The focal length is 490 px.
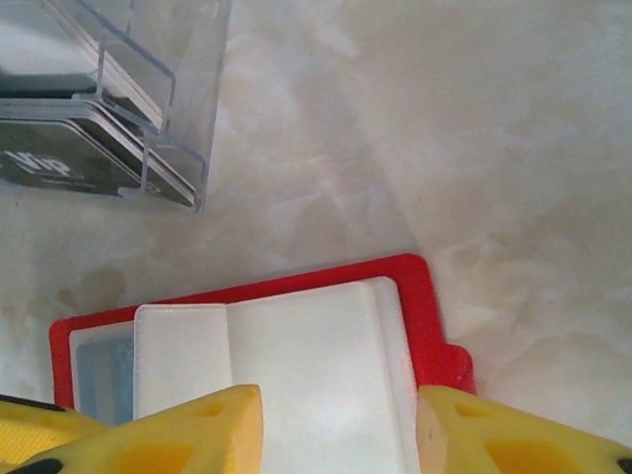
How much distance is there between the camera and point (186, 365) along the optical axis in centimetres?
15.3

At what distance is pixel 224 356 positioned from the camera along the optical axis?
0.165 m

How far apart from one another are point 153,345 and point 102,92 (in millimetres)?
76

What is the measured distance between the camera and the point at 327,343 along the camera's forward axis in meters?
0.157

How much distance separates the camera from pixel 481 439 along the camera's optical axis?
0.069 m

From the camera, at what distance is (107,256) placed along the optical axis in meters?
0.207

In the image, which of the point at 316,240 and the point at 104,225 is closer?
the point at 316,240

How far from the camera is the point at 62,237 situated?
0.218 metres

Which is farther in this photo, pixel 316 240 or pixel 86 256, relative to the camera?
pixel 86 256

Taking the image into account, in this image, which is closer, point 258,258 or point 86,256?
point 258,258

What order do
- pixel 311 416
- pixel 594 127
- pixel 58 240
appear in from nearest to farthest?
pixel 594 127 → pixel 311 416 → pixel 58 240

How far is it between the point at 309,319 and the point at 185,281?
0.188 ft

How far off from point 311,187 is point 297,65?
45 mm

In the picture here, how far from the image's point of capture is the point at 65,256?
0.217m

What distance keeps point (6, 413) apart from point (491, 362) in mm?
140

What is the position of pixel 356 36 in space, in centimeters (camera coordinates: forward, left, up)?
(16.5, -1.4, 6.9)

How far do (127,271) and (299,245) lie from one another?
7.9 cm

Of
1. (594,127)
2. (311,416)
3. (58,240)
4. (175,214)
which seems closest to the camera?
(594,127)

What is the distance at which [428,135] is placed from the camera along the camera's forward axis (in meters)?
0.154

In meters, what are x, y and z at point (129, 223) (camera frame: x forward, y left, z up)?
(0.203, 0.076, 0.005)

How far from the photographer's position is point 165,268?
0.194 m

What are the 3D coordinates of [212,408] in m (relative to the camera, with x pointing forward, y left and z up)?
(0.081, 0.017, -0.028)

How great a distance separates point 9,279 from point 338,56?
7.17 inches
